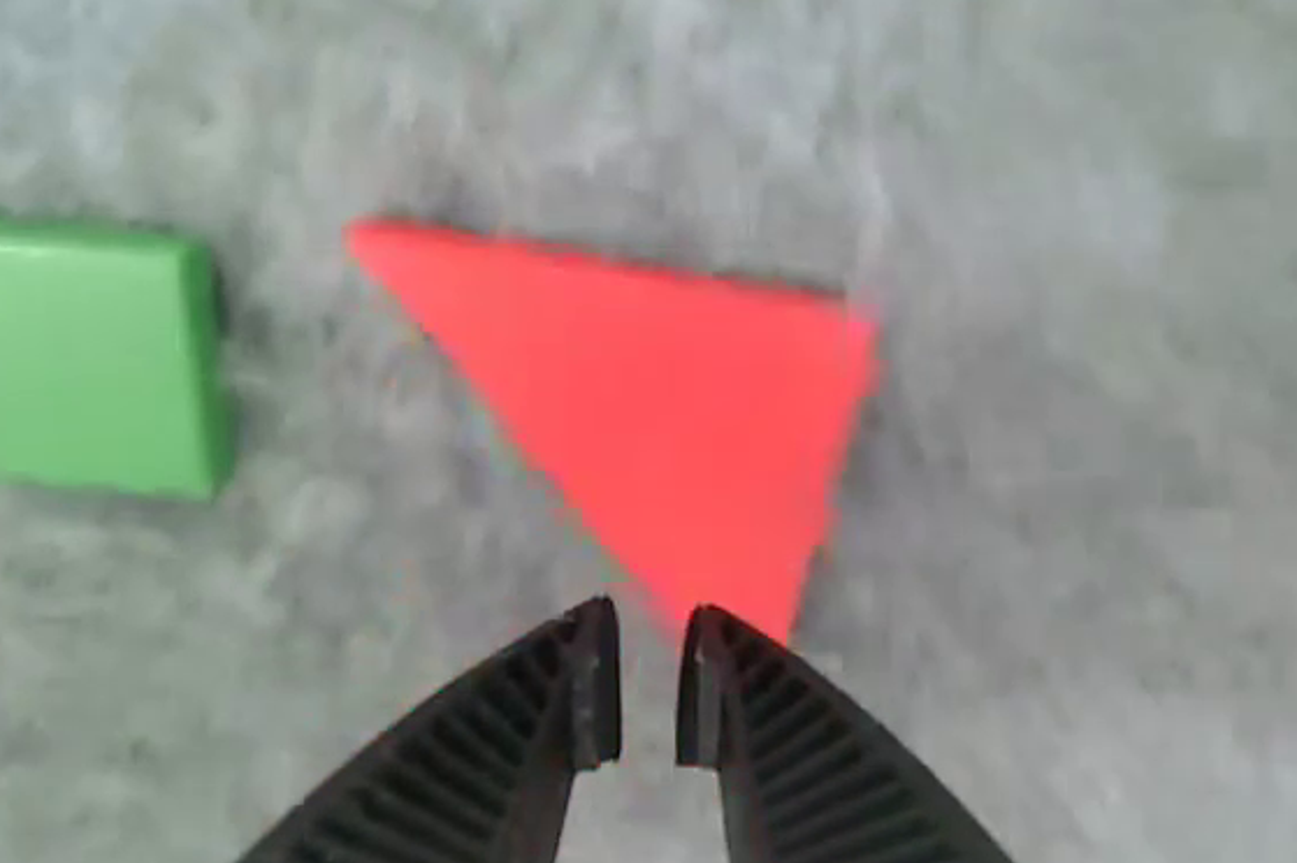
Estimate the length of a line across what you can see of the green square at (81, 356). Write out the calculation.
Physical span: about 3.6 cm
Opposite edges: (73, 486), (91, 224)
Apparent span = sqrt((91 - 73)^2 + (486 - 224)^2) = 263 px
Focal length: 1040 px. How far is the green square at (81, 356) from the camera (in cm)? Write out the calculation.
Depth = focal length * physical span / apparent span = 1040 * 3.6 / 263 = 14.2 cm
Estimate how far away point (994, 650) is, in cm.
17.4
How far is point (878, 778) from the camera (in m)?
0.10
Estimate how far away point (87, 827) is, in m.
0.18
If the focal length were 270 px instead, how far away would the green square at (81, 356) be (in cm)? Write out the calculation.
Depth = focal length * physical span / apparent span = 270 * 3.6 / 263 = 3.7 cm
